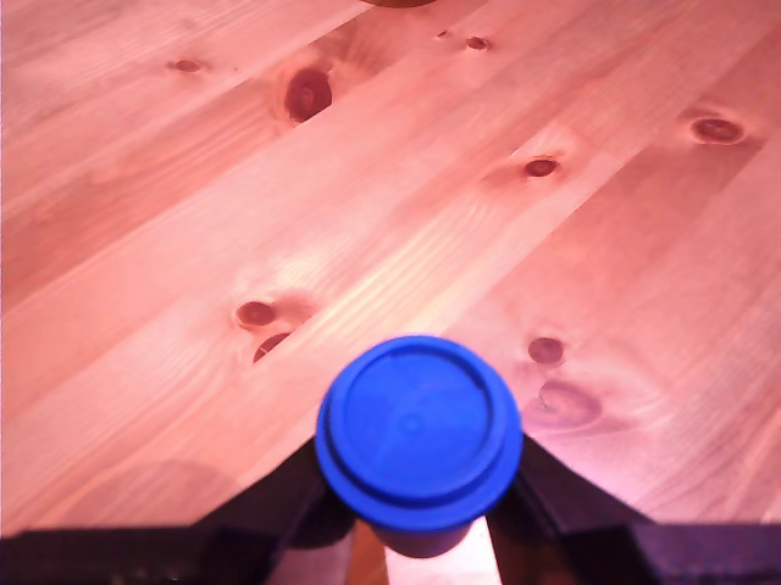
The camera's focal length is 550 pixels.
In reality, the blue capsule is 3.2cm wide.
